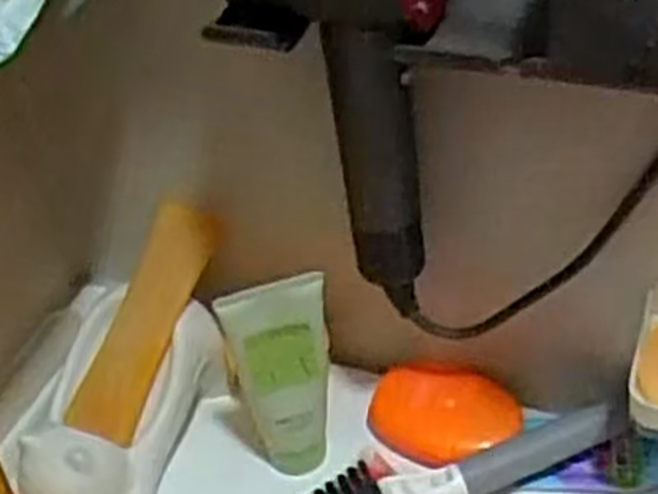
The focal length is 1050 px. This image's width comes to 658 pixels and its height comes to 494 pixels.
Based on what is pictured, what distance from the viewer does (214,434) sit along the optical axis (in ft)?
2.209

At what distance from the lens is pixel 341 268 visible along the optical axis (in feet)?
2.172

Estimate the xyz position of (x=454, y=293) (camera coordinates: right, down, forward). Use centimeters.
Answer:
(7.0, 2.6, 58.2)

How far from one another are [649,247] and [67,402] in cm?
35.5

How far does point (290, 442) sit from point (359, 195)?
17.7 centimetres

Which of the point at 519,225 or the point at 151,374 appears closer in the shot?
the point at 519,225

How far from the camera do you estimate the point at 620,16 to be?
36.6 centimetres

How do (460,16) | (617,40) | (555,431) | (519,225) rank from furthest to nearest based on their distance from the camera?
(555,431), (519,225), (460,16), (617,40)

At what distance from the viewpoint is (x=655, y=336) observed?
0.554 meters

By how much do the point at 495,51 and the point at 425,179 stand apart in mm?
107

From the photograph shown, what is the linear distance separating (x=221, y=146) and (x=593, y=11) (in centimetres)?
32.3

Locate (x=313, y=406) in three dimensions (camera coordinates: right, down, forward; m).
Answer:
(-0.009, 0.091, 0.611)

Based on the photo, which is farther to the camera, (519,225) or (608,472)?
(608,472)

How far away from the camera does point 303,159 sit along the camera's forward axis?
63.3 centimetres

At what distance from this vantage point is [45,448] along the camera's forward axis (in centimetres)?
61.0

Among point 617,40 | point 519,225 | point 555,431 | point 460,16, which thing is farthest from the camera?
point 555,431

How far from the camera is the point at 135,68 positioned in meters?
0.622

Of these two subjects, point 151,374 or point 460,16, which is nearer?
point 460,16

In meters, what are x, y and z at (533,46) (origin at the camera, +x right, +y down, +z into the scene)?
(0.079, -0.077, 0.400)

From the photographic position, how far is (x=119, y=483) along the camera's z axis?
61.9 centimetres

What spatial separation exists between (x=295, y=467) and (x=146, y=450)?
8.9 cm

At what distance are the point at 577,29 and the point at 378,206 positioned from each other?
6.87 inches

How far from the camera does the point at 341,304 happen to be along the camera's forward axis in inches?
26.69
